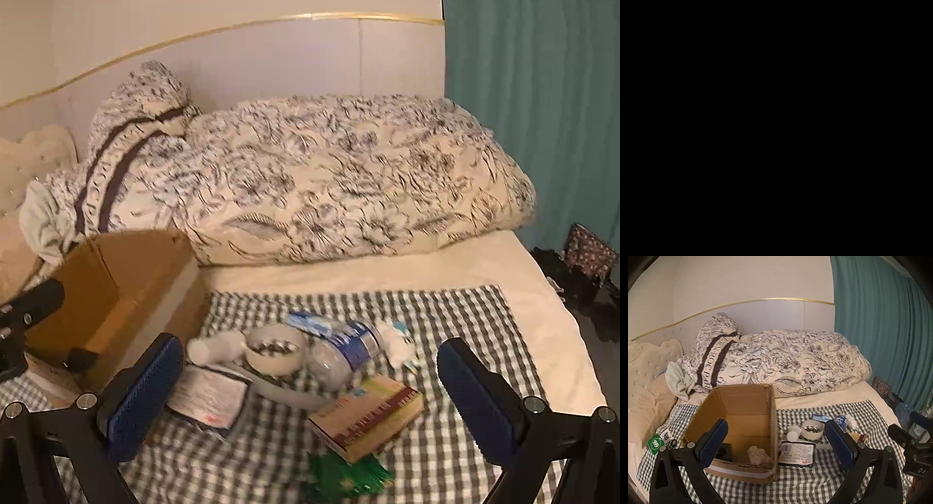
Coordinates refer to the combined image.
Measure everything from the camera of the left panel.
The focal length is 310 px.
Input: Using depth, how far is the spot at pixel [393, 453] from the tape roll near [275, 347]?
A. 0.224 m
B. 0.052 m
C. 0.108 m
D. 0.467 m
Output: A.
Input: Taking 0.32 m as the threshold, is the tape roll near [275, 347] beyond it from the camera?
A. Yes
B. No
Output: A.
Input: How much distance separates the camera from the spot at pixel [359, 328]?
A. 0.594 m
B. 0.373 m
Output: B.
